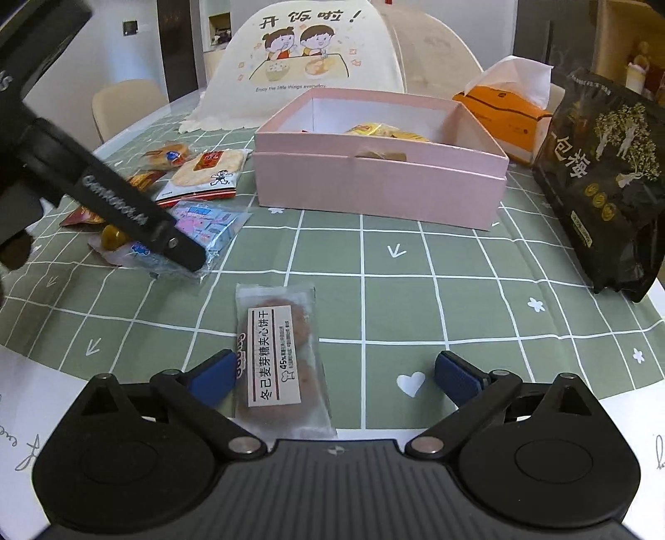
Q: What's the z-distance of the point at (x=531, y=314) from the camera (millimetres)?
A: Depth: 172 mm.
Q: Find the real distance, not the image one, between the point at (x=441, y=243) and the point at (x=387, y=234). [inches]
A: Roughly 1.6 in.
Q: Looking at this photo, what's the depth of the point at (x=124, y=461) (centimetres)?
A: 4.0 cm from the camera.
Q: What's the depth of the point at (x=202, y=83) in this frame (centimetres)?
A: About 314.8 cm.
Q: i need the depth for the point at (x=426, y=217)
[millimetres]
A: The camera is 238 mm from the point at (x=426, y=217).
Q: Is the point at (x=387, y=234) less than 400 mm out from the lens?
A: Yes.
